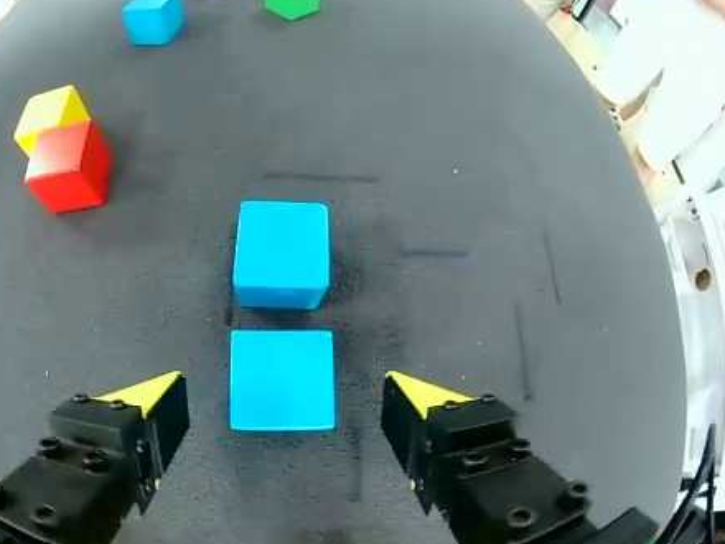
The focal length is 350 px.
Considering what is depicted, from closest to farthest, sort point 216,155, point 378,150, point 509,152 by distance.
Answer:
point 216,155 < point 378,150 < point 509,152

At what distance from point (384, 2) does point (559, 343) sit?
11.22 inches

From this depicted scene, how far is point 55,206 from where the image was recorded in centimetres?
11.0

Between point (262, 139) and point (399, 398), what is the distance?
0.130 meters

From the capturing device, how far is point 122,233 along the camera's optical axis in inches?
4.80

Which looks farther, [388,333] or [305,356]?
[388,333]

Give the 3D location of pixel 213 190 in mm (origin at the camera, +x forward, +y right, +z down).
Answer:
(139, -64, -36)

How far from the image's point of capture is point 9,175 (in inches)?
4.37

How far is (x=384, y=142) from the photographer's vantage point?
17.1cm

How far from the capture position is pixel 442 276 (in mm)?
152

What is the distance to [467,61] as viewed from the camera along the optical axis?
22.2 cm

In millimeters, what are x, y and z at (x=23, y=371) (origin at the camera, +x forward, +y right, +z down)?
(89, -138, 46)

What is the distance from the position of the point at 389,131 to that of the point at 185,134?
105 millimetres

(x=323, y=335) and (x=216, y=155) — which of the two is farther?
(x=216, y=155)

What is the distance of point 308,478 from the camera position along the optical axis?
0.111m

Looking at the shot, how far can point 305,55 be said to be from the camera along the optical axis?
184 millimetres

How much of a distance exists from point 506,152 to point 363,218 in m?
0.110

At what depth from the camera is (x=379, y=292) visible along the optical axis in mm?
142

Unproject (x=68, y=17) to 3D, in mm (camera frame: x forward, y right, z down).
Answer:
(160, -248, -230)

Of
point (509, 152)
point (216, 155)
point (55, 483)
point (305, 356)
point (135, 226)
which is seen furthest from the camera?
point (509, 152)

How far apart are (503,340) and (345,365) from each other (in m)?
0.074

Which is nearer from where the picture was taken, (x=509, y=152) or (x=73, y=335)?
(x=73, y=335)

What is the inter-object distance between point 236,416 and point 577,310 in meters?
0.175
